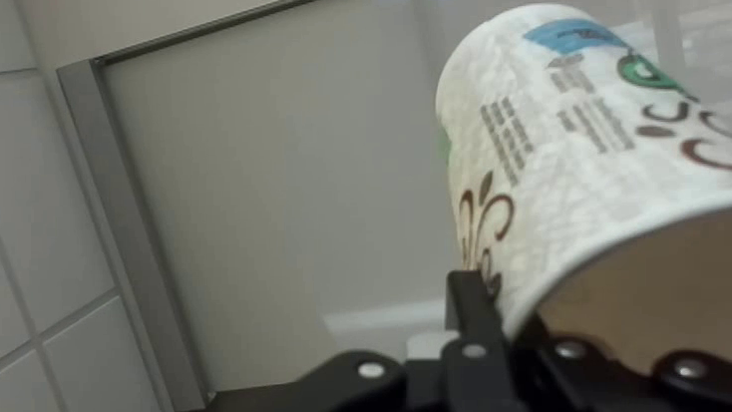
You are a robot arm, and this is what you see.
Input: Depth-wise, the white paper cup located at (588, 146) or the point at (79, 357): which comes first?
1) the white paper cup located at (588, 146)
2) the point at (79, 357)
Output: 1
Input: Depth-wise, the point at (524, 344) or the point at (589, 57): which comes first?
1) the point at (524, 344)
2) the point at (589, 57)
Output: 1
Input: Depth-wise, the point at (153, 35) or the point at (563, 213): which comes first?
1) the point at (563, 213)
2) the point at (153, 35)
Output: 1
Input: Measure the white paper cup located at (588, 146) to the point at (563, 213), straight line.
Output: 1.9 cm
Input: Depth to the point at (67, 319), please.
1) 274.0 cm
2) 146.9 cm
3) 511.0 cm
4) 78.8 cm
Output: 2
